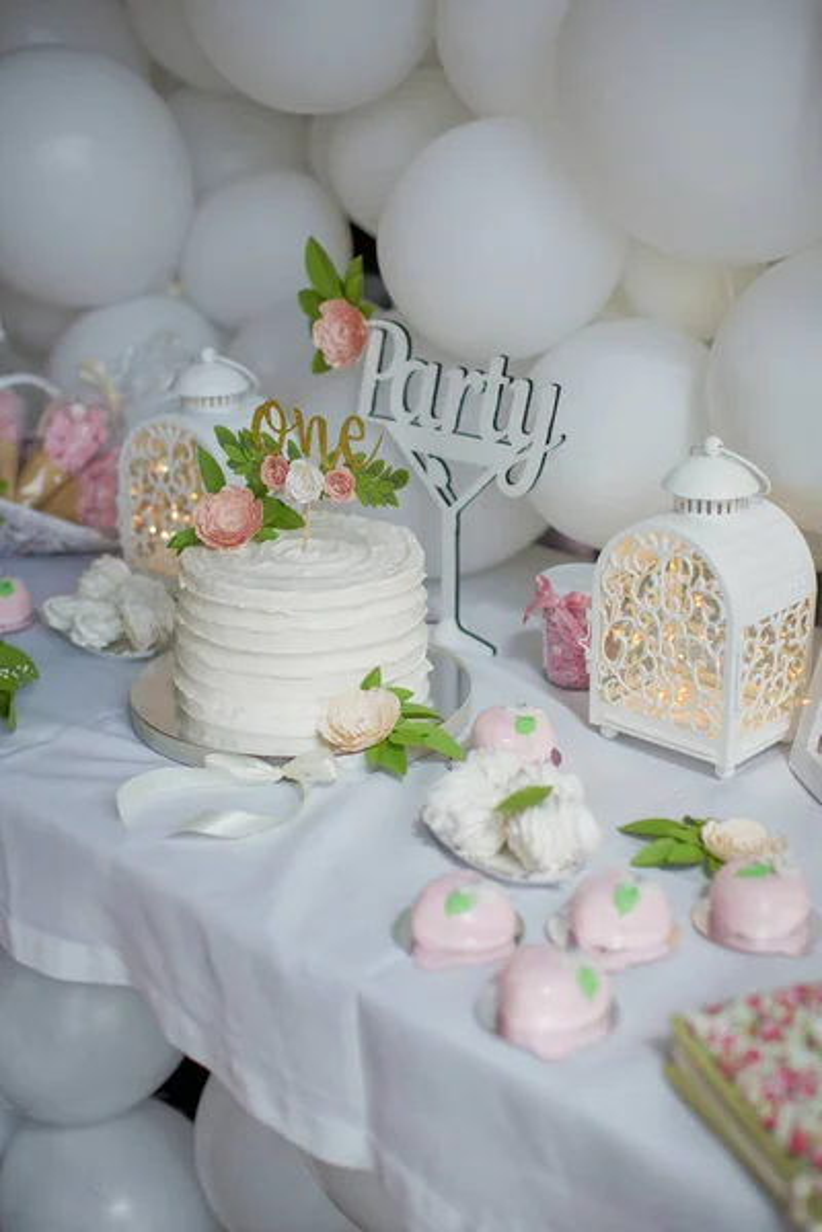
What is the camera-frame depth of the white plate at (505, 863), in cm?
139.8
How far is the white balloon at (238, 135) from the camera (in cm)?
262.7
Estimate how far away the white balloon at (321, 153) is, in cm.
252.5
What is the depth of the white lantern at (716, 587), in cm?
160.9
